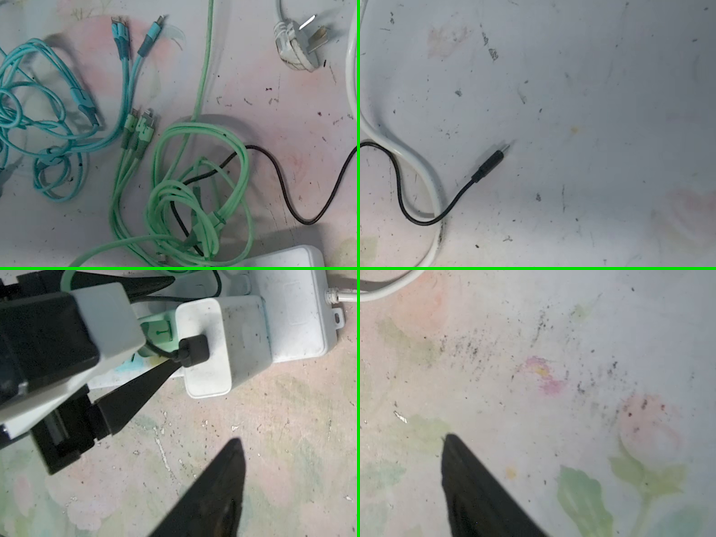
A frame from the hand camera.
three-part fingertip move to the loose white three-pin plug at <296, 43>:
Left: 3 centimeters, up: 13 centimeters, forward: 22 centimeters
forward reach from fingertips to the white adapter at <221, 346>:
9 centimeters
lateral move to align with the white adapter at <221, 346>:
Left: 7 centimeters
